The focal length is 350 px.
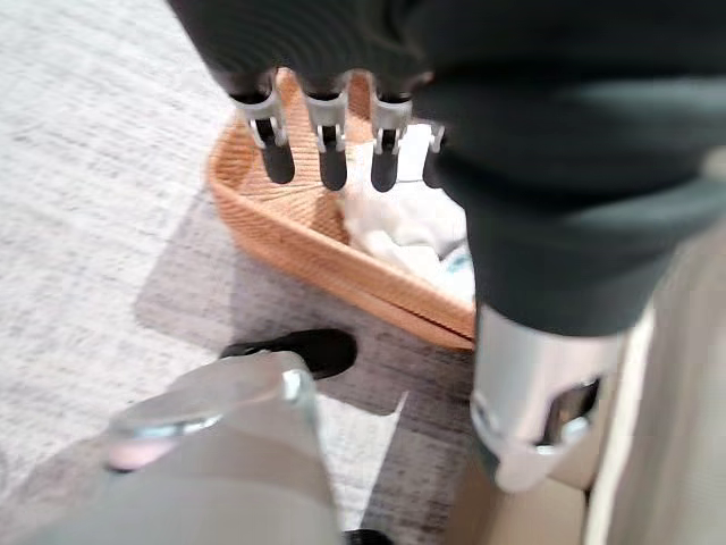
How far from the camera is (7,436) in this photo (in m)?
0.459

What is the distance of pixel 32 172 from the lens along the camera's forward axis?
526mm

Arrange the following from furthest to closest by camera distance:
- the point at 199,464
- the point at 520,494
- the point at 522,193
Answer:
the point at 520,494
the point at 199,464
the point at 522,193

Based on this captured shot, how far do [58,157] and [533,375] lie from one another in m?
0.722

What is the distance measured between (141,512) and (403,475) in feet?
1.612

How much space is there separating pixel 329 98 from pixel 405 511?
0.611 meters

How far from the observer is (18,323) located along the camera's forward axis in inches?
19.14

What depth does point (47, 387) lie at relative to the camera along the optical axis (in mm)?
480

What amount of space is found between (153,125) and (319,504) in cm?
64.3

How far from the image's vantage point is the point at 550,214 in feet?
0.210

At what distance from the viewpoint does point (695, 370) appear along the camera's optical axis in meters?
0.364

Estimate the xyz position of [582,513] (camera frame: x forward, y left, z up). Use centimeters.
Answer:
(36.2, -21.4, -22.4)

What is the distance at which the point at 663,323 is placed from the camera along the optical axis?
1.366ft

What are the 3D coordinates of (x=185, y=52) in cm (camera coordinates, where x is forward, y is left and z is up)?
(61.3, 32.1, 41.5)

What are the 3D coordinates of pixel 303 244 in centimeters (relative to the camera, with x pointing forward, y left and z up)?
(35.3, 6.8, 4.8)

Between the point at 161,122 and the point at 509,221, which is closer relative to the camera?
the point at 509,221

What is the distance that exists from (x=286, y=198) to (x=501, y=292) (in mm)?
456

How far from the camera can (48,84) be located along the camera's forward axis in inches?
21.94

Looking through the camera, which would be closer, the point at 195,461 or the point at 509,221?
the point at 509,221

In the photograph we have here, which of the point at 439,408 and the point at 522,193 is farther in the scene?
the point at 439,408

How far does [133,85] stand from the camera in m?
0.588

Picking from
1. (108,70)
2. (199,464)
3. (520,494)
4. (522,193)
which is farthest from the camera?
(108,70)

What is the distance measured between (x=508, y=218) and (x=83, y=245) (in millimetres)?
643
